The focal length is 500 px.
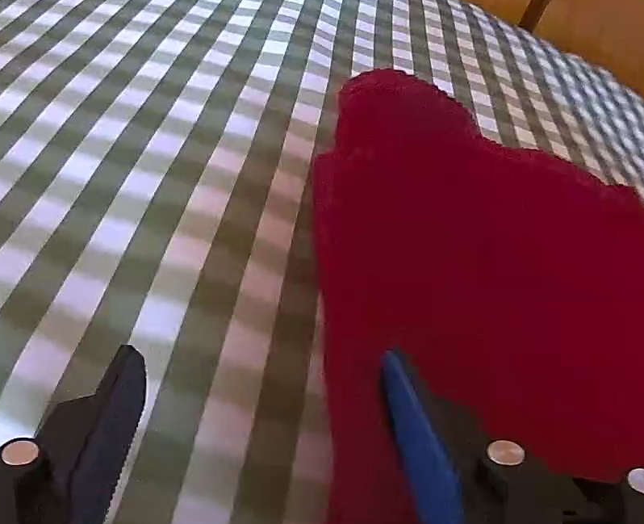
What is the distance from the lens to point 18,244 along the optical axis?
0.489 feet

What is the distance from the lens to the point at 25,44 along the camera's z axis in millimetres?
221

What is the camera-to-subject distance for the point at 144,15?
10.59 inches

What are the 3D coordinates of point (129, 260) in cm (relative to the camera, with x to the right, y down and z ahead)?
(-6.5, 0.0, 16.1)

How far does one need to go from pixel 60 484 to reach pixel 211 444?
68 millimetres

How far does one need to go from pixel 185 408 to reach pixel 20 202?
99 millimetres

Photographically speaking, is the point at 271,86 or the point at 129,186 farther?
the point at 271,86

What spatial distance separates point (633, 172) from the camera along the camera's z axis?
350 mm

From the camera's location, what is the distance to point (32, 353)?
12.9cm

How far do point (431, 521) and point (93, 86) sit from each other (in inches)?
8.95

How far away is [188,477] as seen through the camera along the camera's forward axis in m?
0.124

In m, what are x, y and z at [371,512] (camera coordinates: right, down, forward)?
(0.013, 0.060, 0.110)

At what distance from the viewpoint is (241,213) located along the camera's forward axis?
7.49 inches

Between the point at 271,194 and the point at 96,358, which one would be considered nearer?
the point at 96,358

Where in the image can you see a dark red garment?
(545, 308)

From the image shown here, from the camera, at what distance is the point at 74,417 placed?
0.081 metres

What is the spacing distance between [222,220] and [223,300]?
0.036m

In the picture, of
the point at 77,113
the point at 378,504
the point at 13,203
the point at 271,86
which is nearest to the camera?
the point at 378,504
